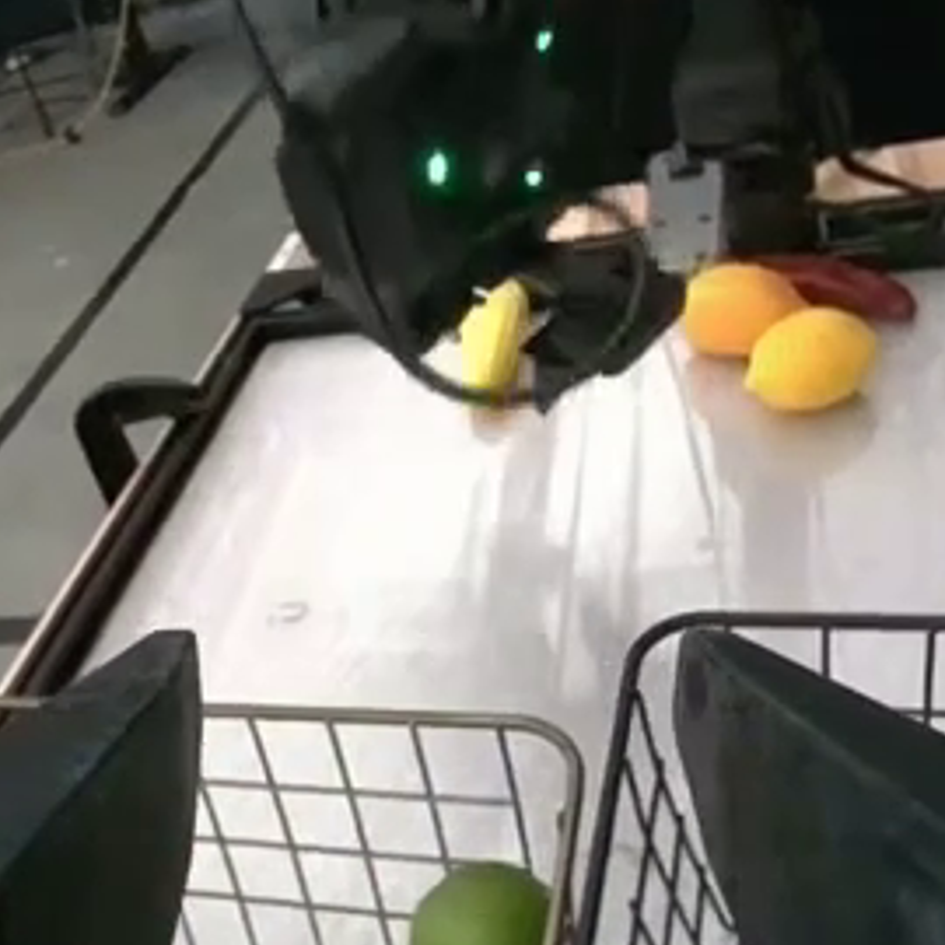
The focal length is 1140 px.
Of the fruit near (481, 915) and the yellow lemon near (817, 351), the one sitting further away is the yellow lemon.
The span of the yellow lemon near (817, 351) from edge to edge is 5.9 cm.
